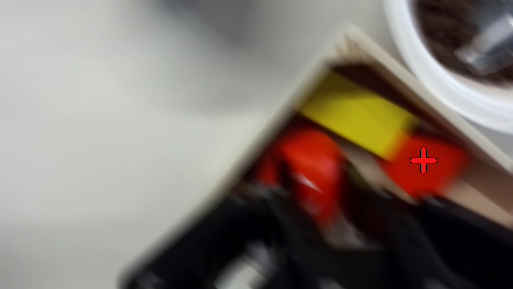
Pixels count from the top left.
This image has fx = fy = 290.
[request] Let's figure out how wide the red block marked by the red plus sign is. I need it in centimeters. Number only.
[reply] 3.4
